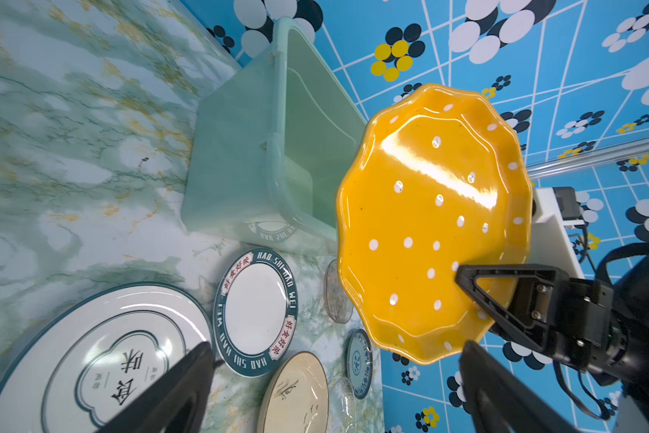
Operator: Robot: what's my move to the scalloped yellow plate at (x=434, y=199) in my own frame, on all axes? [centimetres]
Robot: Right 8.3 centimeters, then up 0.1 centimeters, then forward 12.6 centimeters
Operator: Would the gripper still be short of the white plate at (x=113, y=343) after advancing 4.6 centimeters in the direction it points? (Y/N)
Robot: Y
Operator: what sideways move puts the gripper in line with the white plate at (x=113, y=343)? [centimetres]
Robot: Left 22.1 centimeters
